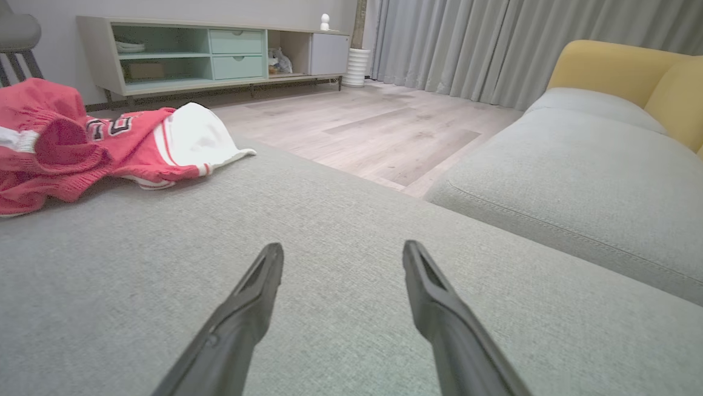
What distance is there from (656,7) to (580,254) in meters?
3.287

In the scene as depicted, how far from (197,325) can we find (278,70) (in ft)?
8.841

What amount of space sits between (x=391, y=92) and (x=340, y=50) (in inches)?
28.15

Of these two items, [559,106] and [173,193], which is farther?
[559,106]

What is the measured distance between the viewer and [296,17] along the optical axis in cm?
273.6

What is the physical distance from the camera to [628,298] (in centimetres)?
24.6

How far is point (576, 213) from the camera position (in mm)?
449

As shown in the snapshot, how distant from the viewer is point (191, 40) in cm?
193.0

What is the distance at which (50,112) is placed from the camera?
262 millimetres

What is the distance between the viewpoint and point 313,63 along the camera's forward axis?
8.503 ft

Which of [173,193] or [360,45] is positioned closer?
[173,193]

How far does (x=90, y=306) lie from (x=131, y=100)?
2.103 metres

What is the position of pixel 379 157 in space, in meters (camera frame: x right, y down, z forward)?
(0.142, -0.201, 1.557)

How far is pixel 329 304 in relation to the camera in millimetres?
193

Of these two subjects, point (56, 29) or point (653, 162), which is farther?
point (56, 29)

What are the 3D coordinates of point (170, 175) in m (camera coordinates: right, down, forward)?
(-0.187, -0.023, 0.302)

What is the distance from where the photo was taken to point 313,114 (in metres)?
2.160

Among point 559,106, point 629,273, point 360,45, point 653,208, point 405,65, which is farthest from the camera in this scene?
point 405,65

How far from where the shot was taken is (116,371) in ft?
0.471

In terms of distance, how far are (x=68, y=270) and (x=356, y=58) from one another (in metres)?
3.306

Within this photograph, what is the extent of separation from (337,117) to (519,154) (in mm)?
1671

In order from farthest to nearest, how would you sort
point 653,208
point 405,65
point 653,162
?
point 405,65
point 653,162
point 653,208

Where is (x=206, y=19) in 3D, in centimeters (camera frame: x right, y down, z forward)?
(-100.7, -124.4, 212.8)
